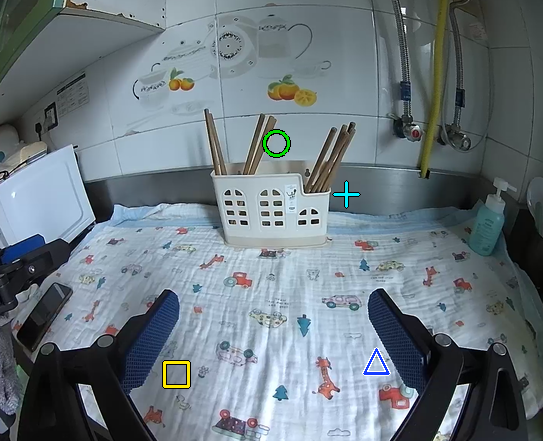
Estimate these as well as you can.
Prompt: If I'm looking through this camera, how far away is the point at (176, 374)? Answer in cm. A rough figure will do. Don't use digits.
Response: twenty-two centimetres

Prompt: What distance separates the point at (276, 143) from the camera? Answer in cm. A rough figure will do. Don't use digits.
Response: forty-nine centimetres

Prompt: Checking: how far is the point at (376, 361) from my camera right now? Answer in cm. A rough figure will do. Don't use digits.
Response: twenty-two centimetres

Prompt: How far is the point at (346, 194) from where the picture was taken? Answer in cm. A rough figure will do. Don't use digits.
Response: fifty centimetres

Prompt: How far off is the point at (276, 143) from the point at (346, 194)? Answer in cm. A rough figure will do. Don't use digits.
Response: nineteen centimetres

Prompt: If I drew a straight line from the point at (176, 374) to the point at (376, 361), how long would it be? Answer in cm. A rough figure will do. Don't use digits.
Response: twenty-three centimetres

